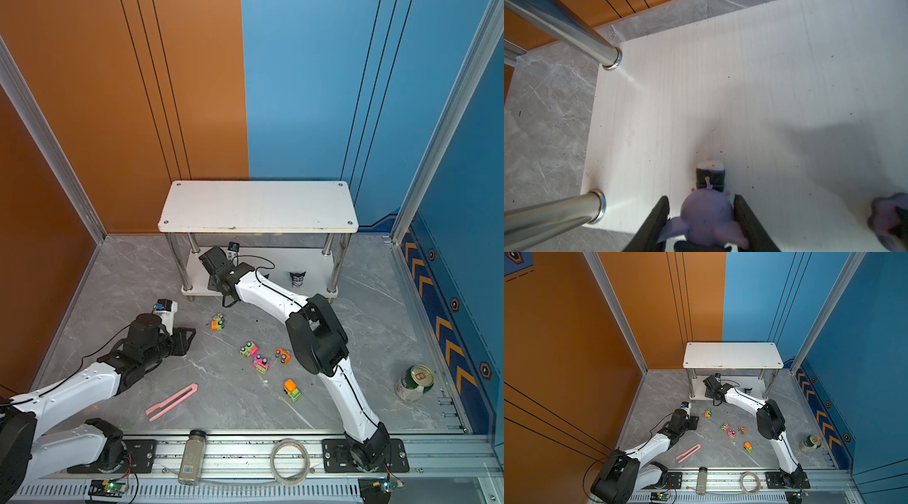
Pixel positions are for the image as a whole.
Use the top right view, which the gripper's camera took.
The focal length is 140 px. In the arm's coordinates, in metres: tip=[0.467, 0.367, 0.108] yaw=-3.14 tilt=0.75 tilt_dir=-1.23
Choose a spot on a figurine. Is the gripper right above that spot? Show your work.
Figurine: pixel (708, 215)
Spot straight below the gripper: (699, 202)
Error right in the picture ≈ 0.008 m
Error up in the picture ≈ -0.003 m
Picture right, in the arm's axes = (cos(yaw), sin(yaw)) = (cos(-3.14), sin(-3.14)) = (-1.000, -0.002)
Picture up, in the arm's axes = (-sin(yaw), cos(yaw)) = (0.002, -1.000)
Move = error right · picture right + error up · picture up = 0.008 · (-1.000, -0.002) + (-0.003) · (0.002, -1.000) = (-0.008, 0.003) m
New position = tip + move = (0.467, 0.367) + (-0.008, 0.003) = (0.459, 0.370) m
Length of the move = √((-0.008)² + 0.003²) = 0.009 m
Lined up (within 0.02 m)? 0.009 < 0.02, so yes
